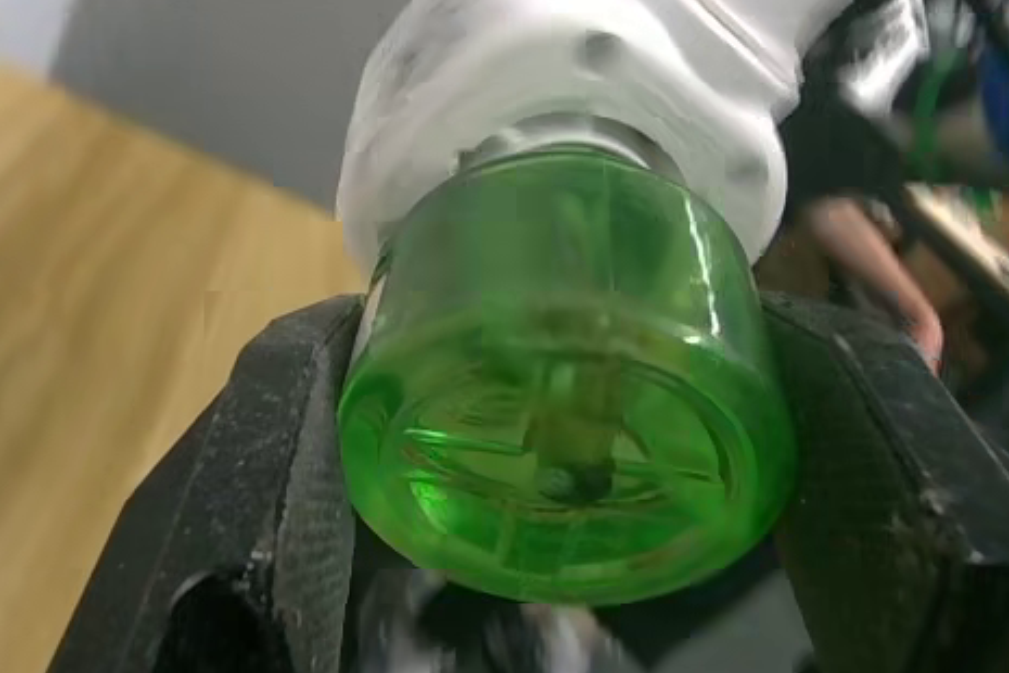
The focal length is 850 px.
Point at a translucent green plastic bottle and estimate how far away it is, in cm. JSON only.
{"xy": [565, 424], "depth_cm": 7.9}
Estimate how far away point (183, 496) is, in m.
0.063
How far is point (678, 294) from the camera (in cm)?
7.5
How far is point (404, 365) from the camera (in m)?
0.075
